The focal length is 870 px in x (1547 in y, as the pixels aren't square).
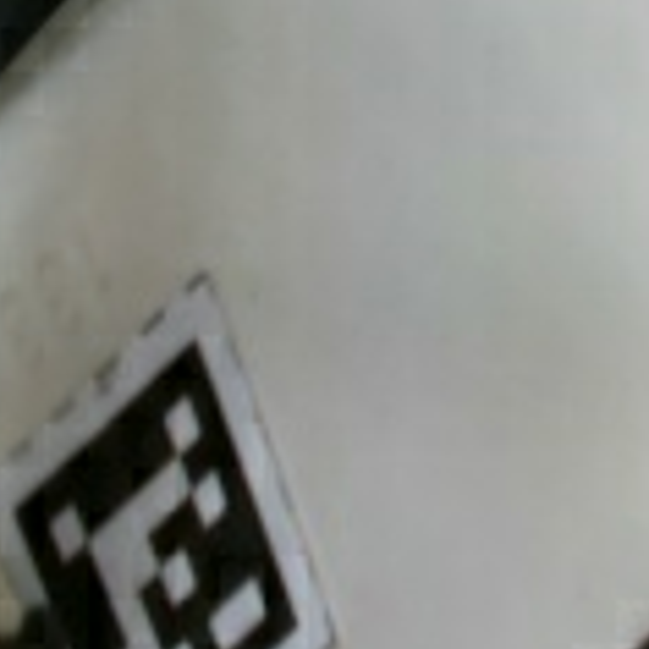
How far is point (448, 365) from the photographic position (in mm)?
84

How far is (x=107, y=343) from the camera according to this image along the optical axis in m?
0.084

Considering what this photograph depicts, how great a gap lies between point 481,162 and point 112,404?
37 mm

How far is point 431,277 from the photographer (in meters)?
0.083

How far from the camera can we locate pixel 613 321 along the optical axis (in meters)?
0.083

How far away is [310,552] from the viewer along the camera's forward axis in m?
0.087

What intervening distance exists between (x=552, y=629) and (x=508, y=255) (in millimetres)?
23

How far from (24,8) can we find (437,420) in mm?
191

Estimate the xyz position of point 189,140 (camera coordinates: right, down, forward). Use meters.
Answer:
(-0.012, -0.009, 0.081)

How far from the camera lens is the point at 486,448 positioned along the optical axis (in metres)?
0.085

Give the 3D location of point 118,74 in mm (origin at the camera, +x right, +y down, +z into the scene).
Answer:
(-18, -13, 80)

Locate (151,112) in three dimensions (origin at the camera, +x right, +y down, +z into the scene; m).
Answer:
(-0.015, -0.011, 0.080)

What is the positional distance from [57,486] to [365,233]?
1.24 inches

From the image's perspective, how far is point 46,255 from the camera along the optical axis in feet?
0.272

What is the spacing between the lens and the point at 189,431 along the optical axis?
0.280 feet

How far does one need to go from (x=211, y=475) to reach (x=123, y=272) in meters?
0.014

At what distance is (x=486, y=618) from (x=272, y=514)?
23 millimetres

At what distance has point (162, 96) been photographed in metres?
0.080
